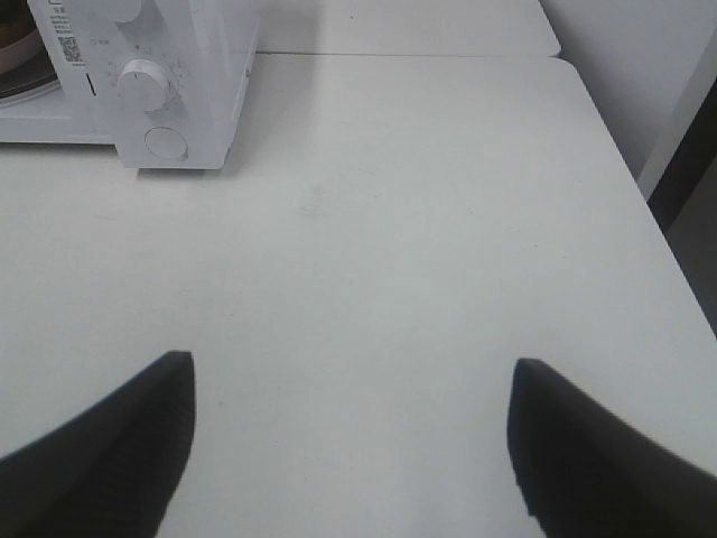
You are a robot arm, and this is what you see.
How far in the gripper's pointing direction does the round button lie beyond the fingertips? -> Roughly 400 mm ahead of the tips.
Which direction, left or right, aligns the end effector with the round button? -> It's left for the round button.
